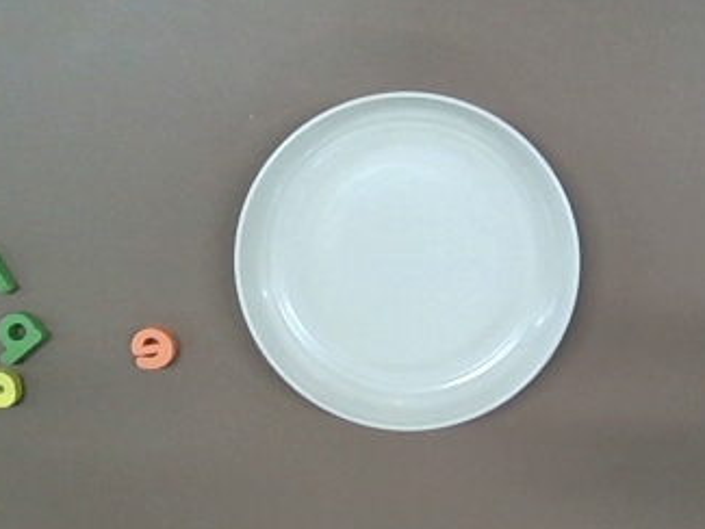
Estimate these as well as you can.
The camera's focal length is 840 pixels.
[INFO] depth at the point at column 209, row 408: 21.3in
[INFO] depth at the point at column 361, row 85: 19.5in
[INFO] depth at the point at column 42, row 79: 20.4in
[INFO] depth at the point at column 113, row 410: 21.6in
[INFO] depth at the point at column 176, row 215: 20.6in
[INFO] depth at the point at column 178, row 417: 21.4in
